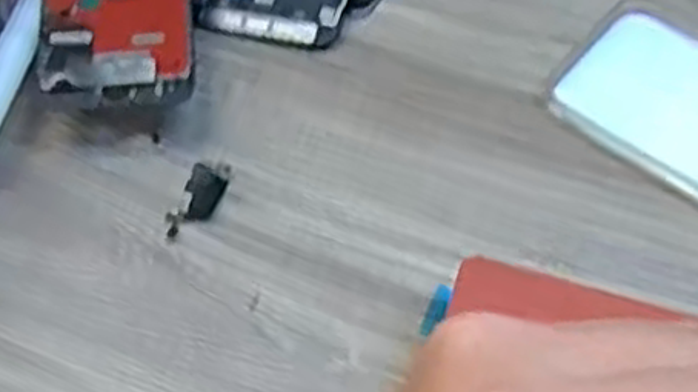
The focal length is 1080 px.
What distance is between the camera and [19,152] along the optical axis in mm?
450

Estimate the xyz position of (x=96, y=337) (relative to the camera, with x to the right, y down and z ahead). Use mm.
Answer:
(-95, 53, 409)

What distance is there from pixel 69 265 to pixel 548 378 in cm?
24.3

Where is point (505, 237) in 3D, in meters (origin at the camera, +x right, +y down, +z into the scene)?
(0.062, 0.016, 0.434)

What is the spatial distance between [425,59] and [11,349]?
21.3 centimetres

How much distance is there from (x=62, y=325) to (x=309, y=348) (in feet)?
0.310

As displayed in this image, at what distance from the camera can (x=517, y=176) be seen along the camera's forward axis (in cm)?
44.9

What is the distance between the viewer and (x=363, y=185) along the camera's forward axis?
0.447 m

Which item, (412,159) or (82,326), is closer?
(82,326)

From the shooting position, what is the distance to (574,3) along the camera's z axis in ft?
1.644

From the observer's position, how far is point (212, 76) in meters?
0.476

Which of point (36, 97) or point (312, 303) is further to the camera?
point (36, 97)

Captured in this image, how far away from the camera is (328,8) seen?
0.487 metres

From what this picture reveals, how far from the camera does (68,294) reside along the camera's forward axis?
41.9cm

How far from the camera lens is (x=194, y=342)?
0.409 meters

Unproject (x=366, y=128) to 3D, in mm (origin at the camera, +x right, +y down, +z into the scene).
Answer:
(7, -29, 463)

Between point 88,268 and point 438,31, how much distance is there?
0.620 ft

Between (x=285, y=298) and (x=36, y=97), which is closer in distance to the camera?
(x=285, y=298)

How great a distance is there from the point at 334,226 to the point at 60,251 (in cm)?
10.9

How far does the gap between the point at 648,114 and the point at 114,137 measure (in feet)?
0.743

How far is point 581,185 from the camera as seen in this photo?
0.445 meters
